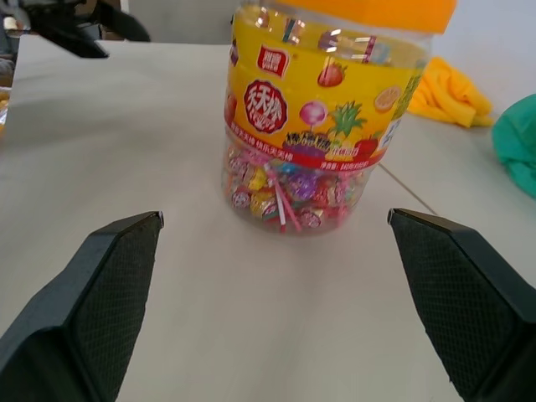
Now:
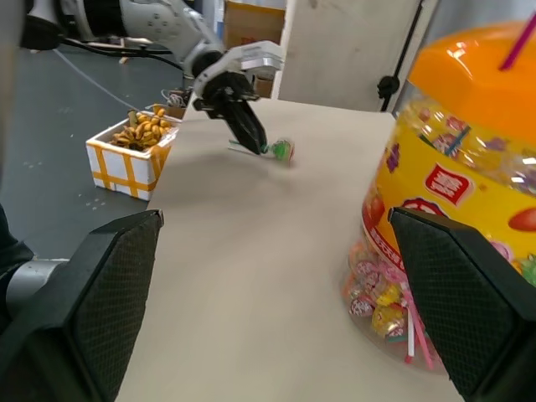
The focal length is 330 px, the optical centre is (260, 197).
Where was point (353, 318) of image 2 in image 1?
[237, 211]
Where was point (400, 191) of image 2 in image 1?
[243, 79]
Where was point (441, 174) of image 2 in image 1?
[267, 53]
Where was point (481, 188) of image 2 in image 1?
[294, 56]
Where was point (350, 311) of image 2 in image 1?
[233, 206]
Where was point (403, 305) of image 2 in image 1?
[270, 184]
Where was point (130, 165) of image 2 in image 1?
out of view
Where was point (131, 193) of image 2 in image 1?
out of view
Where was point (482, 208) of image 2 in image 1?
[300, 73]
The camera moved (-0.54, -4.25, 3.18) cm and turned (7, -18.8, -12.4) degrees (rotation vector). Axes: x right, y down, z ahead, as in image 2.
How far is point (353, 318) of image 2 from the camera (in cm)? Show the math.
Match in image 1: (237, 211)
Lens distortion: small
Without the rotation = (237, 211) rotated by (-7, 18.8, 12.4) degrees = (340, 259)
Parallax in y = 259 - 318 = -59 px
Pixels from centre = 259 - 197 = 62 px
Depth = (focal length × move down - pixels from centre × move ahead) / parallax = (330 × (-4.25) - 62 × 3.18) / (-59) = (-1402.5 - 197.16) / (-59) = -1599.66 / (-59) = 27.1 cm
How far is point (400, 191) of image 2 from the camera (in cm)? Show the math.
Match in image 1: (243, 79)
Lens distortion: small
Without the rotation = (243, 79) rotated by (-7, 18.8, 12.4) degrees = (374, 129)
Parallax in y = 129 - 191 = -62 px
Pixels from centre = 129 - 197 = -68 px
Depth = (focal length × move down - pixels from centre × move ahead) / parallax = (330 × (-4.25) - (-68) × 3.18) / (-62) = (-1402.5 - (-216.24)) / (-62) = -1186.26 / (-62) = 19.1 cm
